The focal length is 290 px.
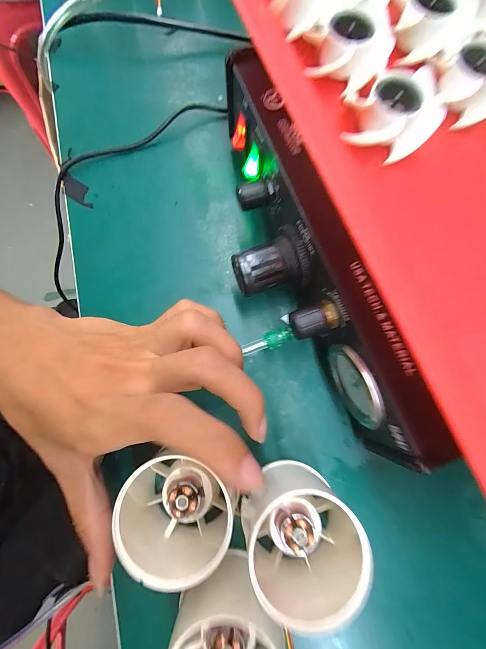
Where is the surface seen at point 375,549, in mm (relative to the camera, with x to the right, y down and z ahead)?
(78, 132, 169)

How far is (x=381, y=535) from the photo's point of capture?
17.0 cm

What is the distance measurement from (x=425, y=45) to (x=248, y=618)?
31.1cm

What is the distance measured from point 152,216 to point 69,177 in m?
0.069

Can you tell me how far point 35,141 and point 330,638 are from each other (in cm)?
158.7

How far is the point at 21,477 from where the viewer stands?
0.287 m

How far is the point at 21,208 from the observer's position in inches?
54.28

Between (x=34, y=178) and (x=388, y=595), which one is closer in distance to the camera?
(x=388, y=595)

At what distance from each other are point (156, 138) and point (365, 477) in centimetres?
28.0

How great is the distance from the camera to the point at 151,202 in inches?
8.47

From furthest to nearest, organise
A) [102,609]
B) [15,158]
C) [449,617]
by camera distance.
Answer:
[15,158], [102,609], [449,617]

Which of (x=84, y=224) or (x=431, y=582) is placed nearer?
(x=431, y=582)

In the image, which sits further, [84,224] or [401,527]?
[84,224]

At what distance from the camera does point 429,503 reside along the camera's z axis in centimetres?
17.1

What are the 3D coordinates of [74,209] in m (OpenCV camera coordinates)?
(-0.123, -0.084, 0.211)

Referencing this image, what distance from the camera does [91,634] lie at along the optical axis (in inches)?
27.25

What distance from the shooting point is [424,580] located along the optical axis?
6.48 inches

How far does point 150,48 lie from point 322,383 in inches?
12.33

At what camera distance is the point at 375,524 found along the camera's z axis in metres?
0.171

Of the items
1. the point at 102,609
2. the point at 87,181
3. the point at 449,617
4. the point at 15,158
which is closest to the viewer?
the point at 449,617

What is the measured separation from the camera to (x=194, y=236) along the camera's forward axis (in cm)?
21.0

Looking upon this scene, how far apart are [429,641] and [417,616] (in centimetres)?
1.2

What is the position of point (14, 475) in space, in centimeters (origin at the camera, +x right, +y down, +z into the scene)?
(-22.5, 14.9, 28.5)
